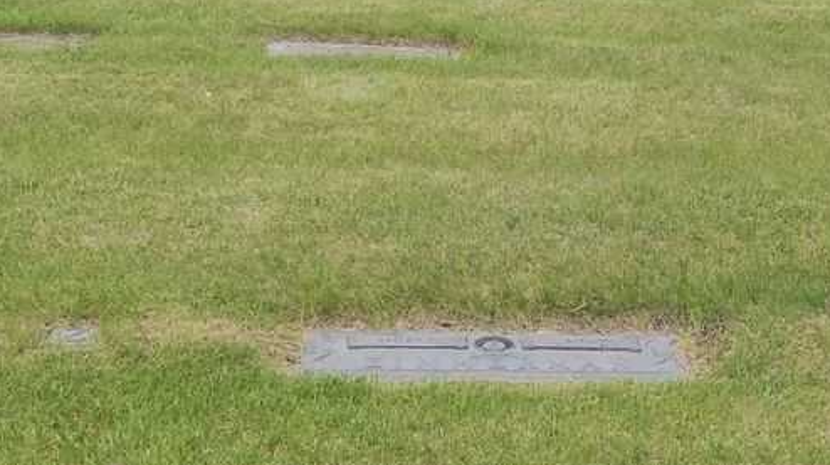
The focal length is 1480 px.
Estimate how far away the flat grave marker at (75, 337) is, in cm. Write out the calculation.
Edges: (46, 338), (98, 338)
Actual span parallel to the image plane ≈ 12.8 cm
Span in pixels = 98 - 46 = 52 px
Distance = focal length × actual span / span in pixels = 1480 × 12.8 / 52 = 364.3 cm
